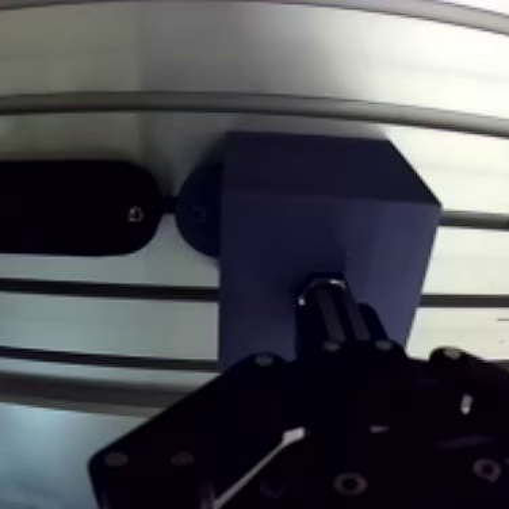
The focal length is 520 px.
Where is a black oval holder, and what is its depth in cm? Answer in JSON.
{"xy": [54, 206], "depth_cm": 22.7}
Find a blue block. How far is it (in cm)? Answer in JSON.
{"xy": [326, 217], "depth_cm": 16.9}
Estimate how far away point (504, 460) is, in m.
0.08
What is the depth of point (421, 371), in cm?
12.0
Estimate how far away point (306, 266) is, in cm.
17.8
